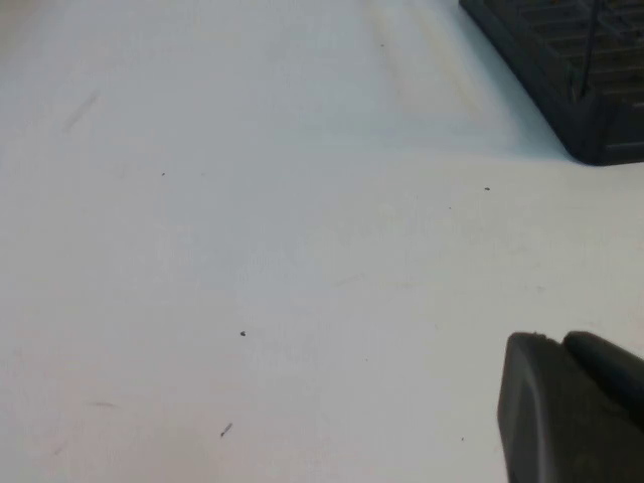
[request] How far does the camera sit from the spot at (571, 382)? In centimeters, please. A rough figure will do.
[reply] 10 centimeters.
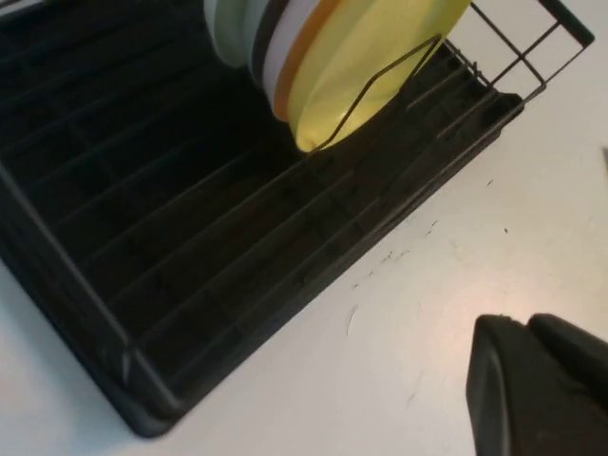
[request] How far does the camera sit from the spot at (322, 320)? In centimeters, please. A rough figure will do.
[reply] 42 centimeters.
